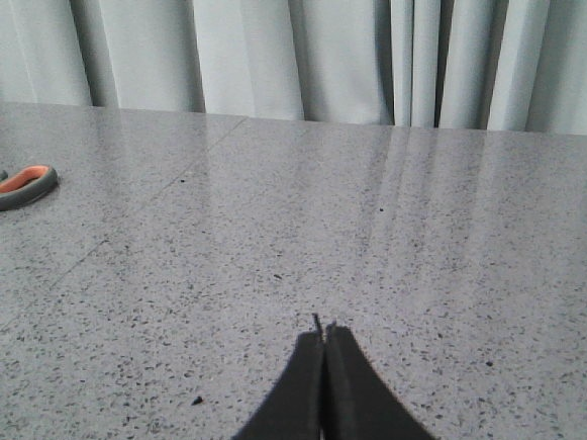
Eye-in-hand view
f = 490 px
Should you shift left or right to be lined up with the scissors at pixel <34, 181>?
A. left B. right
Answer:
A. left
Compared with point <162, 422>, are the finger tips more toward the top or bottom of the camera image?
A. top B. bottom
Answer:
A. top
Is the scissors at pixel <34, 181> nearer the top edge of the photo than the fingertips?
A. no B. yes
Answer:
B. yes
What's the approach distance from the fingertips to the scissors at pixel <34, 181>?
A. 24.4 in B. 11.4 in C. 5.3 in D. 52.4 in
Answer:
B. 11.4 in
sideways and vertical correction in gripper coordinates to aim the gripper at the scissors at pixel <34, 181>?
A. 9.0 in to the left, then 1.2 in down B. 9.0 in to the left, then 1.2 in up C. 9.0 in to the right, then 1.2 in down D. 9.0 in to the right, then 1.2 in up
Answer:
A. 9.0 in to the left, then 1.2 in down
